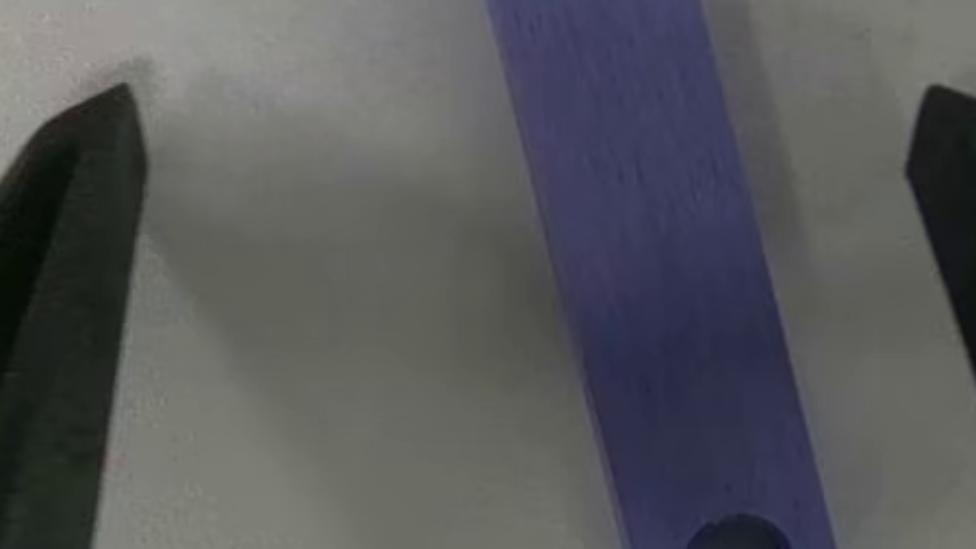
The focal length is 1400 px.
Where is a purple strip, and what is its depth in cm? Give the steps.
Pixel: (638, 168)
Opposite edges: (535, 201), (739, 149)
Apparent size = √((739 − 535)² + (201 − 149)²) = 211 px
Physical size ≈ 1.9 cm
Distance from the camera = focal length × physical size / apparent size = 1400 × 1.9 / 211 = 12.6 cm
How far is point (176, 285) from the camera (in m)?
0.13
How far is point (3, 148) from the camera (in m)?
0.13
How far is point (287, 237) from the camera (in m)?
0.13
